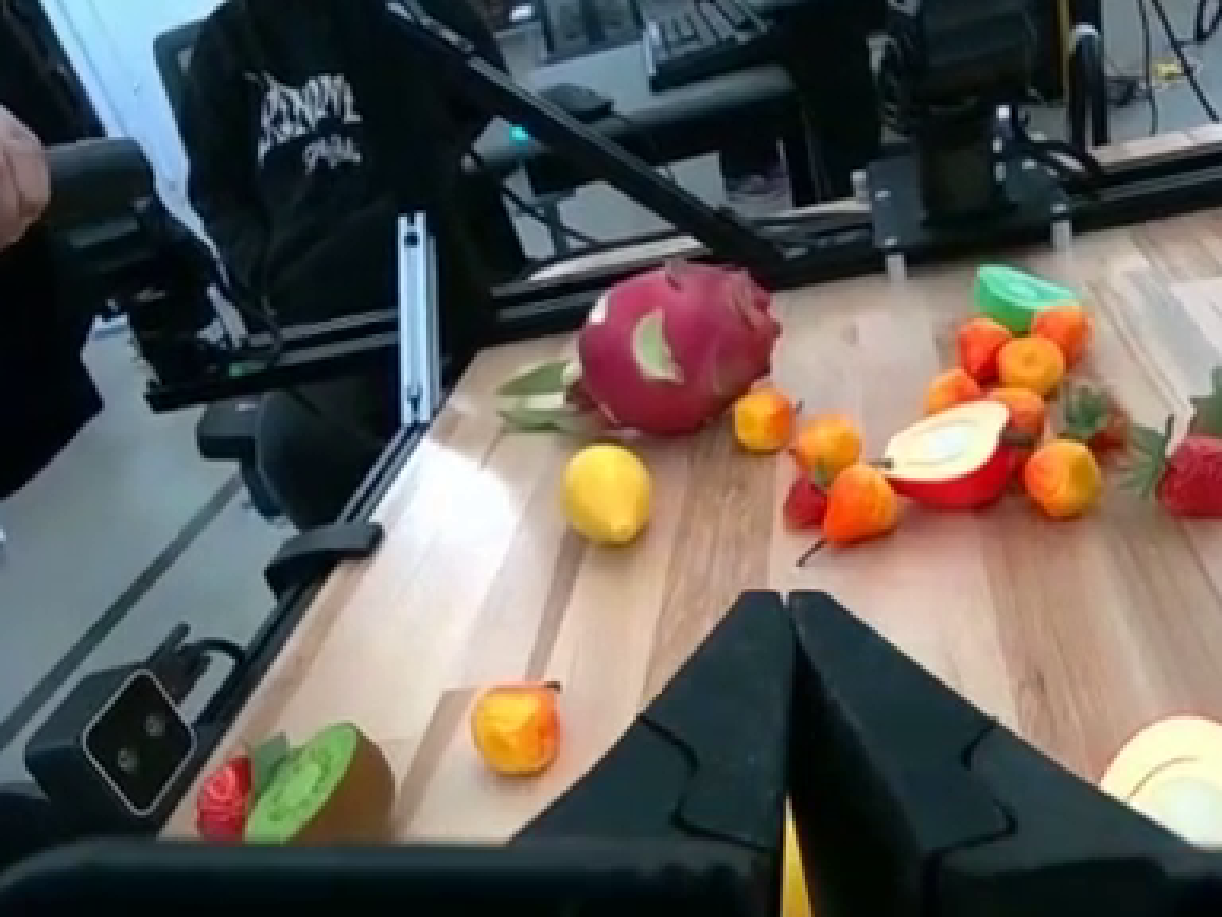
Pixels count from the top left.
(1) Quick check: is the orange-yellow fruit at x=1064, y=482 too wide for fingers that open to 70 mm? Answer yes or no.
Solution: no
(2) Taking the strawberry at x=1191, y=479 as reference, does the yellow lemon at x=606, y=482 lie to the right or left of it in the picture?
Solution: left
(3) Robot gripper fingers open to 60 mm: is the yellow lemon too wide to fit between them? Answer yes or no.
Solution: no
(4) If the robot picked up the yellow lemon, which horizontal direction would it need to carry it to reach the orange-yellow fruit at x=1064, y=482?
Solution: right
